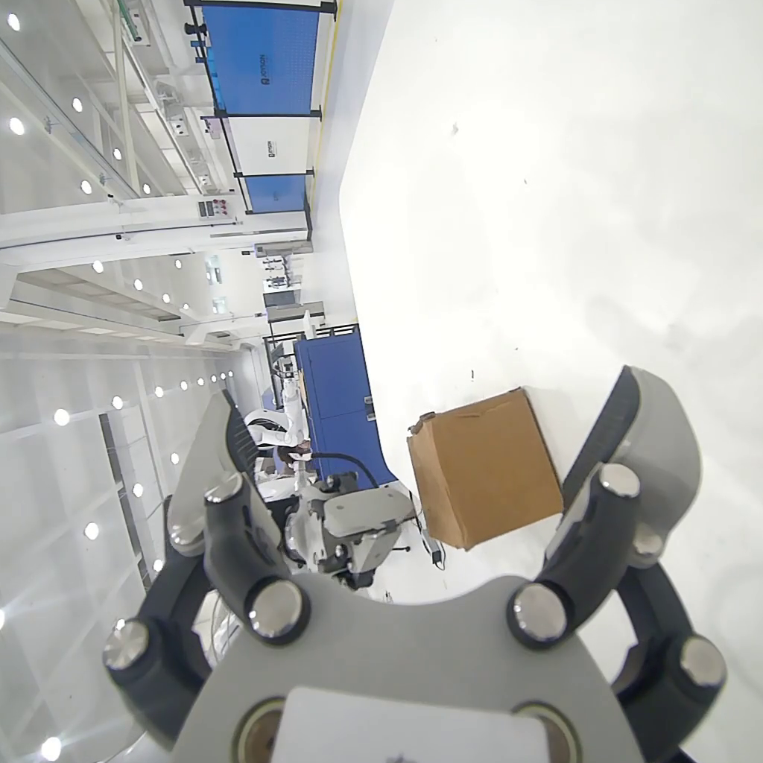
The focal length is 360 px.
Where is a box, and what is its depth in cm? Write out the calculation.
Location: (484, 471)
Opposite edges: (466, 406), (501, 534)
Size in pixels = sqrt((501 - 466)^2 + (534 - 406)^2) = 133 px
True size ≈ 8.9 cm
Distance from the camera = focal length * true size / size in pixels = 360 * 8.9 / 133 = 24.1 cm
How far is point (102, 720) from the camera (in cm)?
312.9
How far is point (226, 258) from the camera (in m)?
6.21
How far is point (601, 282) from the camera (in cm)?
19.0
